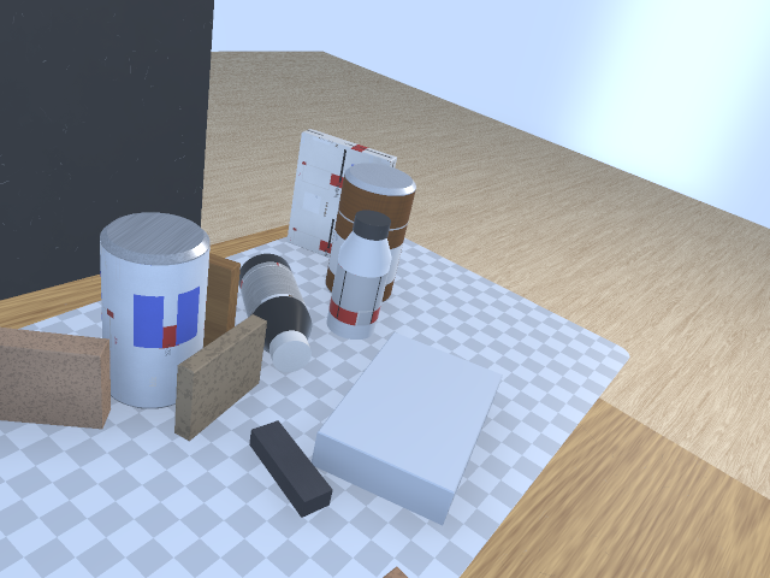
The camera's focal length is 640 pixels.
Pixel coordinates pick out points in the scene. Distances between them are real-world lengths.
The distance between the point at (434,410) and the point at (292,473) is 4.4 inches.
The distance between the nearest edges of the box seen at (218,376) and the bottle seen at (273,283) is 0.3 inches.
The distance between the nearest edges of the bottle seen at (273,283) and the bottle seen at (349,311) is 1.0 inches.
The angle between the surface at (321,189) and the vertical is 0 deg.
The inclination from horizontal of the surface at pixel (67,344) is 0 deg.
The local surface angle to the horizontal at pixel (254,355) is 90 deg.
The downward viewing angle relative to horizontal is 30 deg.
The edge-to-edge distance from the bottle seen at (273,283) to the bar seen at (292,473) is 2.2 inches.
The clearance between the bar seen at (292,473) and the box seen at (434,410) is 0.3 inches.
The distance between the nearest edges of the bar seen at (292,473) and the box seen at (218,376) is 1.3 inches.
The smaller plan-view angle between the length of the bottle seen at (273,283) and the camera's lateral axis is 71 deg.
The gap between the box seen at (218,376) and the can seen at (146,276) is 0.5 inches.
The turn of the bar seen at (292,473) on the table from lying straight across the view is 52 deg.
